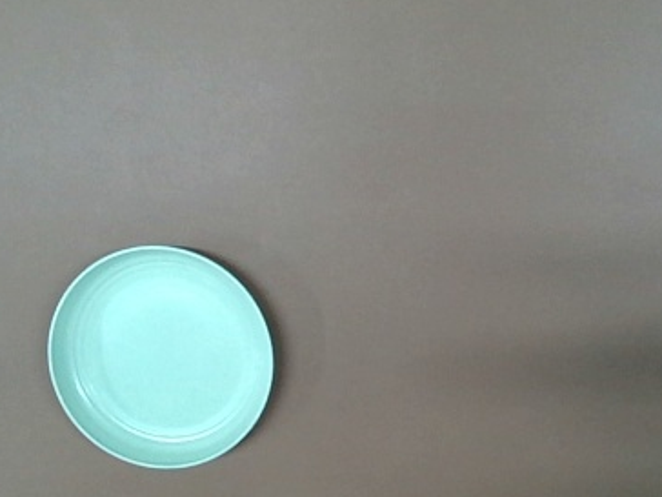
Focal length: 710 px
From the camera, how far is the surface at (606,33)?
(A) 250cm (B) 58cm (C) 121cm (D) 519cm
(B)
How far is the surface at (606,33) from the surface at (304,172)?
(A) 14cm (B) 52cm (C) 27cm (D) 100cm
(C)
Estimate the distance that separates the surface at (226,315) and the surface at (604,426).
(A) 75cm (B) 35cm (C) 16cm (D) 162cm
(B)
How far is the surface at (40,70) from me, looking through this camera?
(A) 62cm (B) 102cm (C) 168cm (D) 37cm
(A)
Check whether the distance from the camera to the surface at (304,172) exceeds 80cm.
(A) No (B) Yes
(A)
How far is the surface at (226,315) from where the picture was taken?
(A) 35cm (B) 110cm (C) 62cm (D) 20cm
(C)
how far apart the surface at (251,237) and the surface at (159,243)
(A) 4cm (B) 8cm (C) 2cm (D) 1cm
(B)
